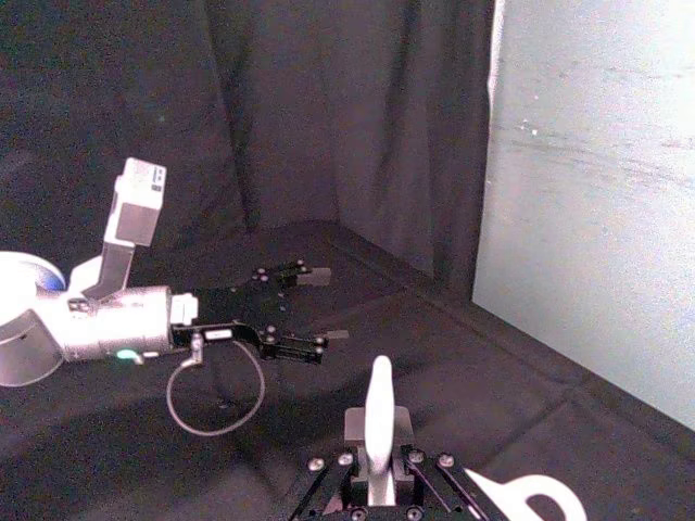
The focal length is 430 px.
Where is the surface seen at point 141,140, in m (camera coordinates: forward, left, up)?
(0.696, 0.336, 0.198)

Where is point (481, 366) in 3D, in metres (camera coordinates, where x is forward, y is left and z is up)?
(0.485, -0.153, -0.120)

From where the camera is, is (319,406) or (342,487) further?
(319,406)

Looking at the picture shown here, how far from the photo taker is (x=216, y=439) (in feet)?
1.351

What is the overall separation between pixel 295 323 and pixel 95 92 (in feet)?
1.524

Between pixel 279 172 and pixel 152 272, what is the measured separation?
0.300 metres

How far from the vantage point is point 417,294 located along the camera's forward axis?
62.7cm

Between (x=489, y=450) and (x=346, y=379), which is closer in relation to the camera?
(x=489, y=450)

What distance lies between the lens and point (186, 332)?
364 mm

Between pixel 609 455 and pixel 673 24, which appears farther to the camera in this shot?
pixel 673 24

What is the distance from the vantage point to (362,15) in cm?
74.1

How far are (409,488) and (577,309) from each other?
0.793 meters

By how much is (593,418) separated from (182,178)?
27.24 inches

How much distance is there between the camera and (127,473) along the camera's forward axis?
0.383m

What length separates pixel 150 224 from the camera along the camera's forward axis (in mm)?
274

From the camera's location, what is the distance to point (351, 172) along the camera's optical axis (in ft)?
2.901

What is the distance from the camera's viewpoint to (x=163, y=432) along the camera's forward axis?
0.422m

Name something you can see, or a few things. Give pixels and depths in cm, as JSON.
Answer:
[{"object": "handle", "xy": [378, 419], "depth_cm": 13.8}]
